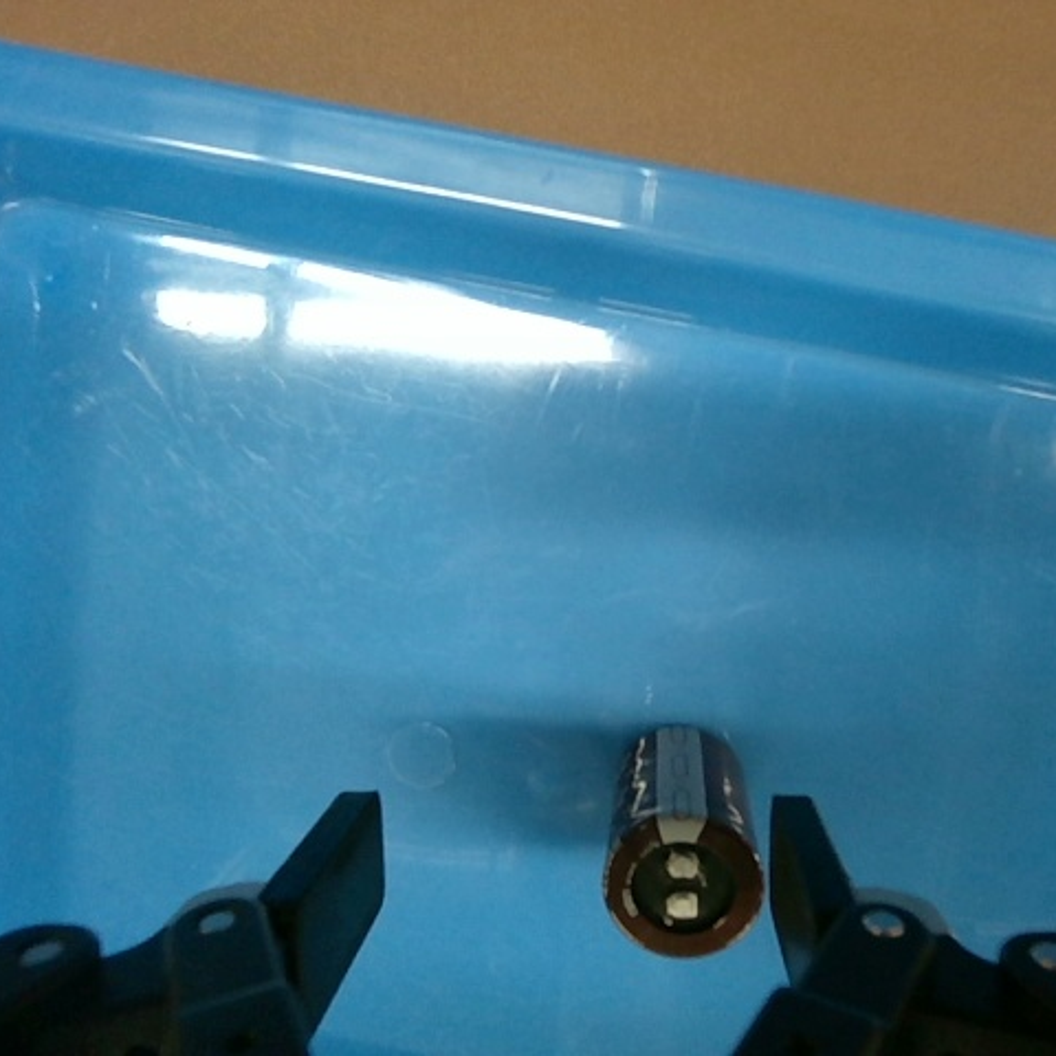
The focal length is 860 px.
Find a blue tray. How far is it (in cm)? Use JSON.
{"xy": [408, 460], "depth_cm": 18.7}
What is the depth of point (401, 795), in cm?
20.1
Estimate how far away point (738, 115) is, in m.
0.174
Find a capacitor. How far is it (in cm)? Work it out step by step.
Pixel: (680, 881)
Opposite edges: (610, 841), (753, 841)
Size in the image = 753 - 610 = 143 px
Real size ≈ 2.5 cm
Distance = focal length × real size / size in the image = 860 × 2.5 / 143 = 15.0 cm
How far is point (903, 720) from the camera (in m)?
0.193
